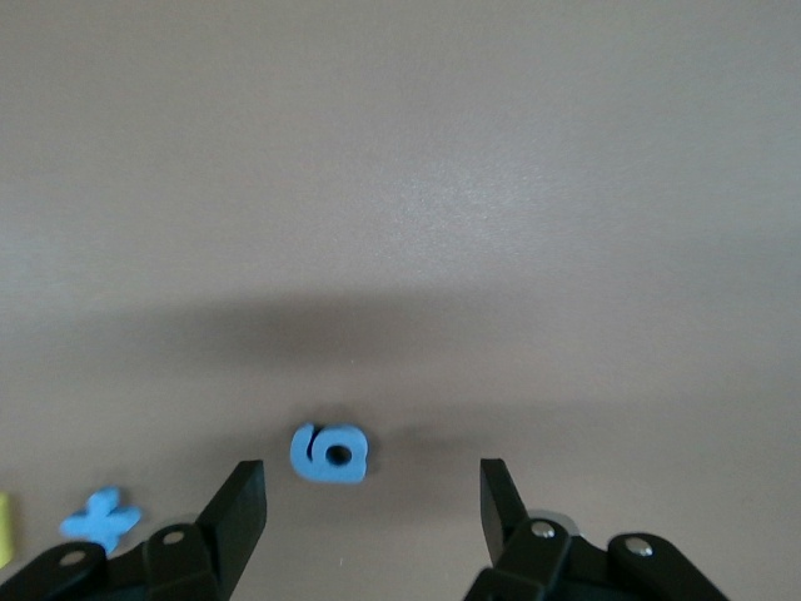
Give me the in-plane correction for aiming the gripper at the blue foam cross located at [104, 522].
[A] 4.7 in right and 1.6 in up [B] 4.7 in left and 1.6 in down [C] 4.7 in left and 1.6 in up [D] 4.7 in right and 1.6 in down
B

Along the approach direction, how far must the gripper still advance to reach the blue foam cross located at [104, 522]?
[A] 1.7 in [B] 3.6 in
A

